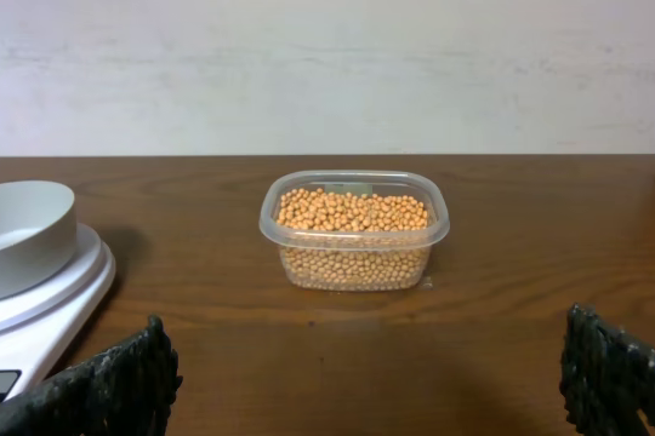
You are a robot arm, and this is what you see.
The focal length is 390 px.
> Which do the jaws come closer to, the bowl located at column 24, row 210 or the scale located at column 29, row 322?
scale
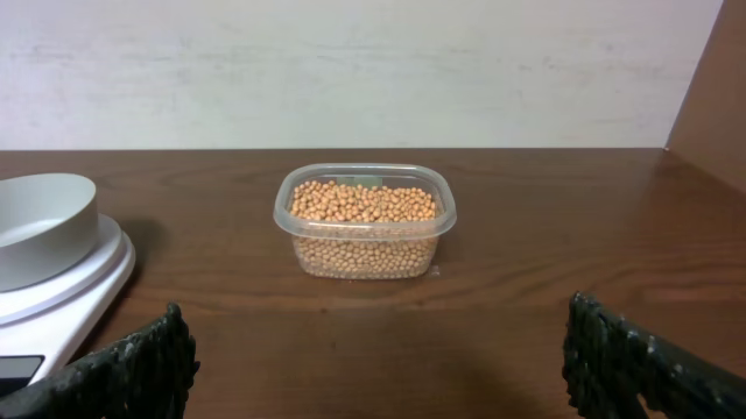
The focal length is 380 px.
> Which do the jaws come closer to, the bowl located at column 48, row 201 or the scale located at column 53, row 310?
scale
